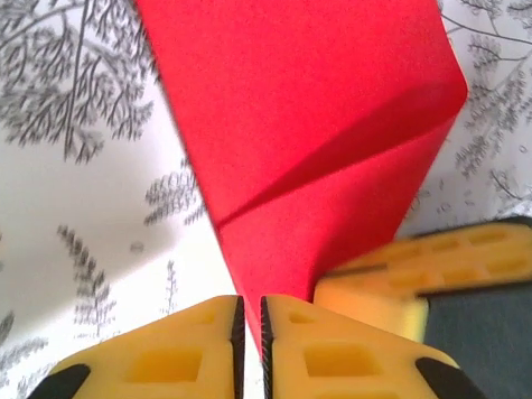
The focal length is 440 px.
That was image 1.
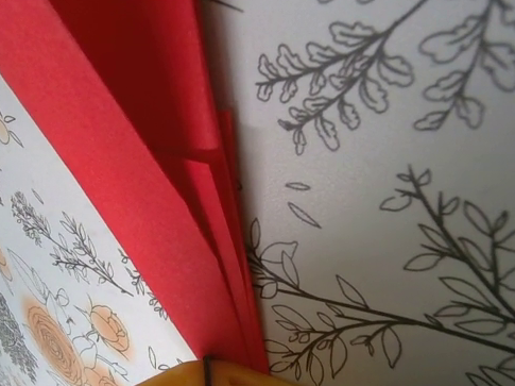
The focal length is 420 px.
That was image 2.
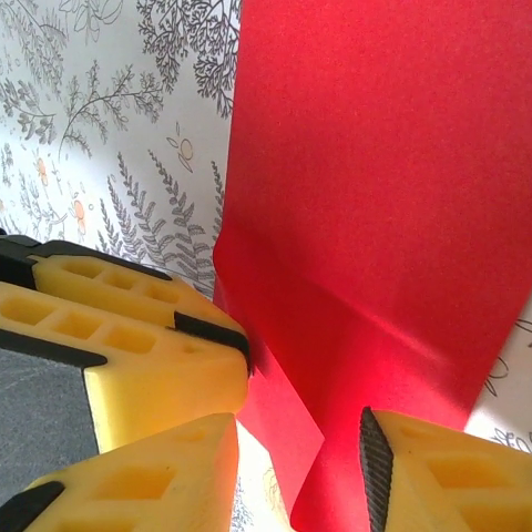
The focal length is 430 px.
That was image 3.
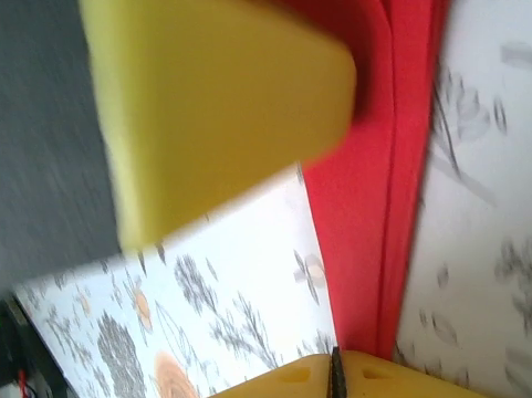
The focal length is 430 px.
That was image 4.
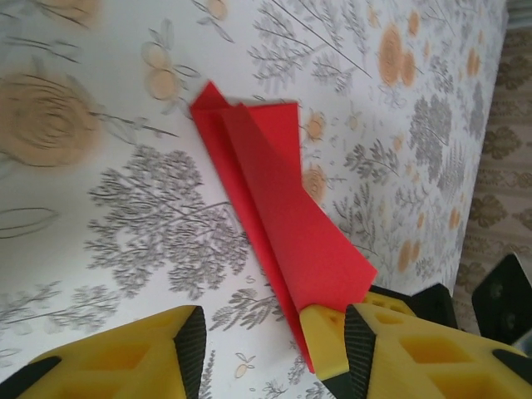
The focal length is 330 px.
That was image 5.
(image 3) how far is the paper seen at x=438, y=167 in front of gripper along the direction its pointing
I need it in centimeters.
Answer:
2 cm
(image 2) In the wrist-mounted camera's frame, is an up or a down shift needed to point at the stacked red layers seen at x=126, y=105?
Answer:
Up
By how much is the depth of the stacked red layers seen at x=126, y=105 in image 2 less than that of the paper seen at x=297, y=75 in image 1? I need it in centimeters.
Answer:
5 cm
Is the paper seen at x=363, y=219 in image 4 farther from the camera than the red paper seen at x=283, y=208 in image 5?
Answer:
No
